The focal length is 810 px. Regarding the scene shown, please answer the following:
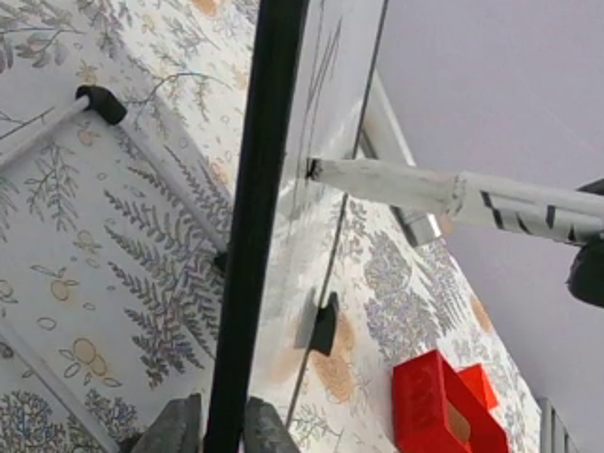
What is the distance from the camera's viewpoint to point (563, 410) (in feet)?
2.79

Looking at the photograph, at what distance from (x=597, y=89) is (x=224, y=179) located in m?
0.45

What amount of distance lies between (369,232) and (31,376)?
394 millimetres

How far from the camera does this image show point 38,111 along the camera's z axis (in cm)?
32.8

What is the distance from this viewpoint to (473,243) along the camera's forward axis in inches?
32.10

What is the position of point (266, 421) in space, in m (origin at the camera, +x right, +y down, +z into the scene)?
(-0.006, 0.031, 0.126)

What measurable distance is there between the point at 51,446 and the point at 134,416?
4.6 cm

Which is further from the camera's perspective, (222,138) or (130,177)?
(222,138)

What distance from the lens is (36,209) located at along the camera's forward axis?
0.977 feet

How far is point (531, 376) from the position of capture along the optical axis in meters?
0.85

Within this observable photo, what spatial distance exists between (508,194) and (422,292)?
1.654 ft

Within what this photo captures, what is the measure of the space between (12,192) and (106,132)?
8.4cm

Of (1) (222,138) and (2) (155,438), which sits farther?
(1) (222,138)

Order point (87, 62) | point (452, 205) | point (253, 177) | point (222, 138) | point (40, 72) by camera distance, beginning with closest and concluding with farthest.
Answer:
point (253, 177)
point (452, 205)
point (40, 72)
point (87, 62)
point (222, 138)

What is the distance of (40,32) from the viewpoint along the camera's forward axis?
1.181ft

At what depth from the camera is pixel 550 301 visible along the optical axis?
820 millimetres

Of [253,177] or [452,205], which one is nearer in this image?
[253,177]

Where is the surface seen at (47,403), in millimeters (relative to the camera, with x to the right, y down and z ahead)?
(-83, 58, 254)

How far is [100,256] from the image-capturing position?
0.32 metres

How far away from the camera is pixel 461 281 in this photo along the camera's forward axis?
0.79 metres

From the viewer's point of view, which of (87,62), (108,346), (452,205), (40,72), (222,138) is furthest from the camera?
(222,138)

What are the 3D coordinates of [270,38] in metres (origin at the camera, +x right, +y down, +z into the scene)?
(-0.004, -0.022, 0.100)

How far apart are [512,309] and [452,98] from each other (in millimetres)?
218
